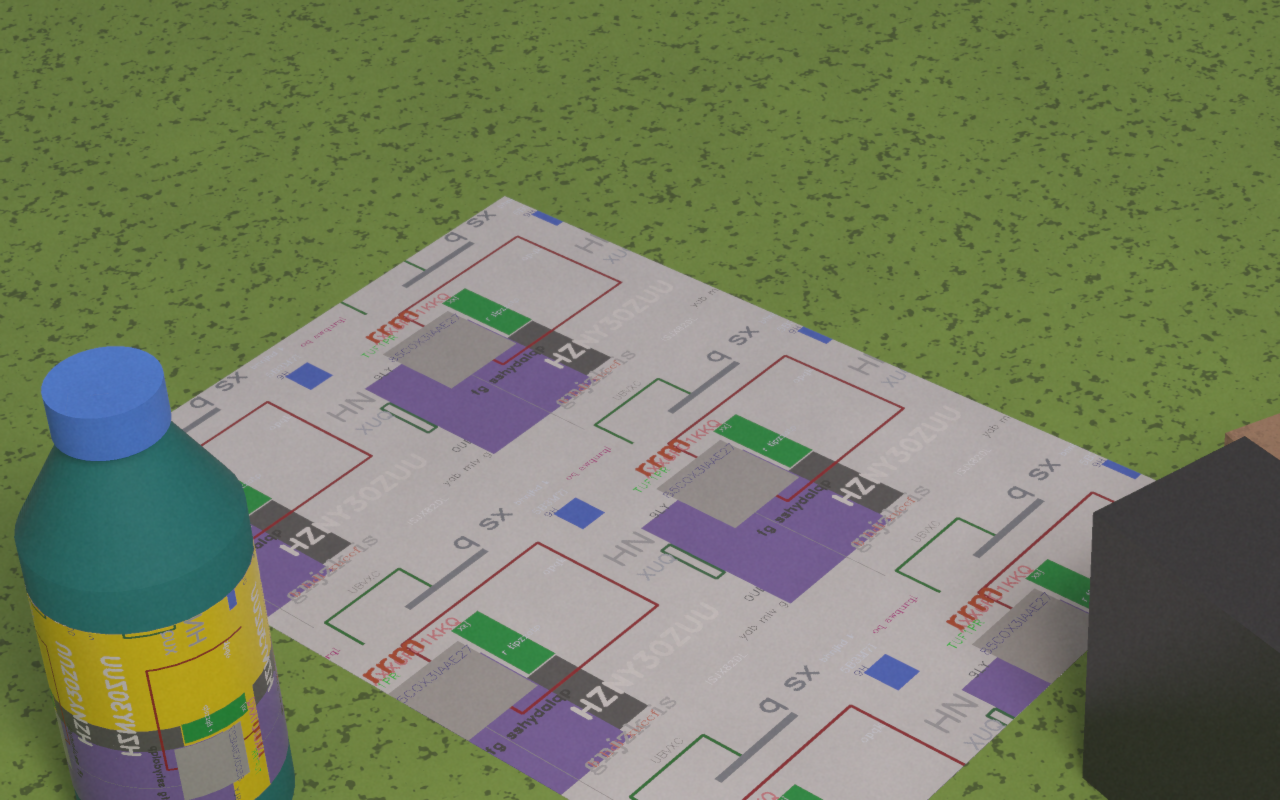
1. Is point (642,772) nearer than 1300 mm to the camera or not? (Y/N)
Y
2. How far does the camera sit from the bottle at (148,597)? No need to be exact. Tell me briefly.
That's 734 mm.
3. I want the one farther from the camera, point (817,592) or point (165,525). Tell me briefly.
point (817,592)
4. please estimate depth for point (1033,700)
No need to be exact. Tell me briefly.
823 mm, roughly.
5. What's the camera's distance to point (1036,735)? No need to be exact. Tell me briefly.
About 812 mm.
6. Say the depth of point (902,783). No need to be exact. Tell me briefly.
Approximately 799 mm.
7. how far away is the bottle at (148,597) from point (817,592)
No need to be exact. Tell me briefly.
I'd say 217 mm.
